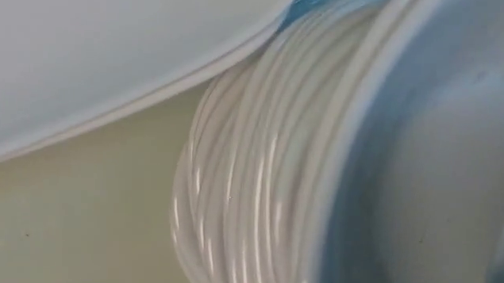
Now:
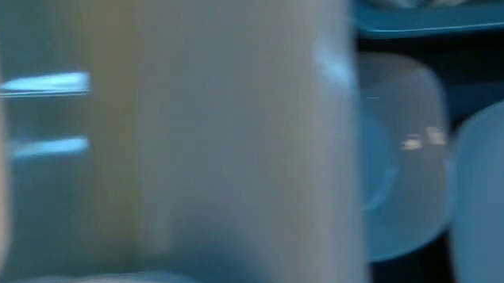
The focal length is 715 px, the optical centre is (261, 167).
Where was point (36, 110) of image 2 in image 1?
out of view
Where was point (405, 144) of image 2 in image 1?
out of view
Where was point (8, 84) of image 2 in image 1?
out of view
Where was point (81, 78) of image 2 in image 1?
out of view
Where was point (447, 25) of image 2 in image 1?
out of view
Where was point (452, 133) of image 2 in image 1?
out of view
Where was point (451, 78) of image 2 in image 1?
out of view
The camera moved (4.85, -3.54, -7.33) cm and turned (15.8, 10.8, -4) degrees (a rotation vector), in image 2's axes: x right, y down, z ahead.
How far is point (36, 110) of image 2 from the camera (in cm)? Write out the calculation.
Same point in image 1: out of view, so can't triangulate
Depth by eye ≈ 32.4 cm
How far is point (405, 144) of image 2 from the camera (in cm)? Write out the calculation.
Same point in image 1: out of view, so can't triangulate
Depth by eye ≈ 39.9 cm
